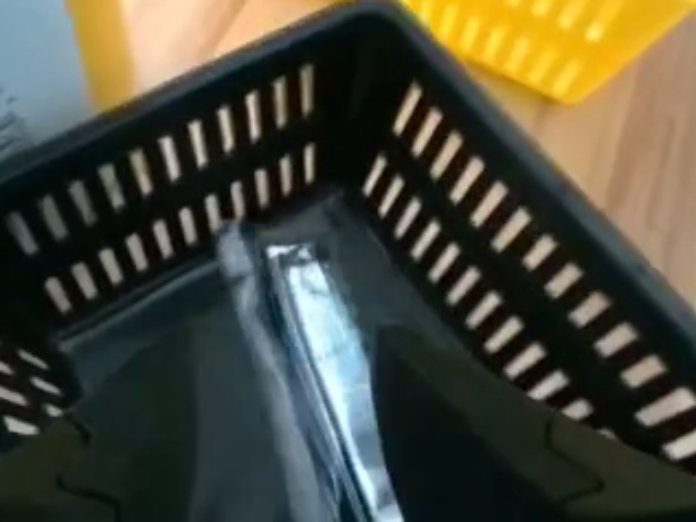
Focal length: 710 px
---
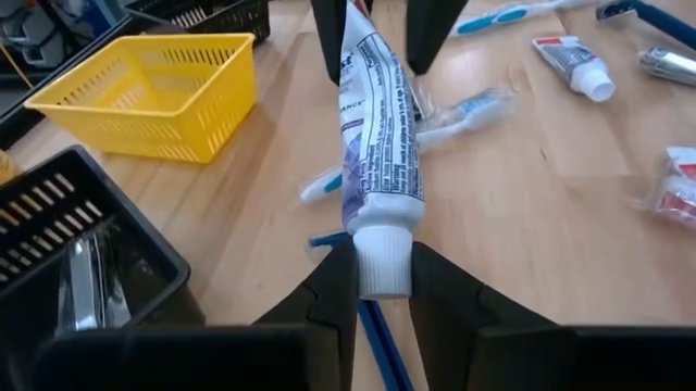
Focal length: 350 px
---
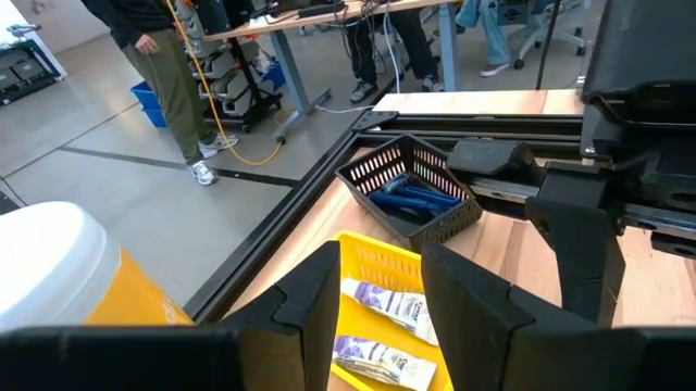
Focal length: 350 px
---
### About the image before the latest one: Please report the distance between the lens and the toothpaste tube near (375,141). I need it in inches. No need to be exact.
4

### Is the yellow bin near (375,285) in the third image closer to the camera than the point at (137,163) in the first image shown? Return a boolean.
false

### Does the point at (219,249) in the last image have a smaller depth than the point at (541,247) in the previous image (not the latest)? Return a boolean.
false

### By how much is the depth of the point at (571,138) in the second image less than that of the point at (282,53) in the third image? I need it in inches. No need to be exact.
88

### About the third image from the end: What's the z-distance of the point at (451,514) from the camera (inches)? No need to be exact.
3

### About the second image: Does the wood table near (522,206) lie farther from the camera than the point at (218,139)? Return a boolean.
false

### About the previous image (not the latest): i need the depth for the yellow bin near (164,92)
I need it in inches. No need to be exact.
14

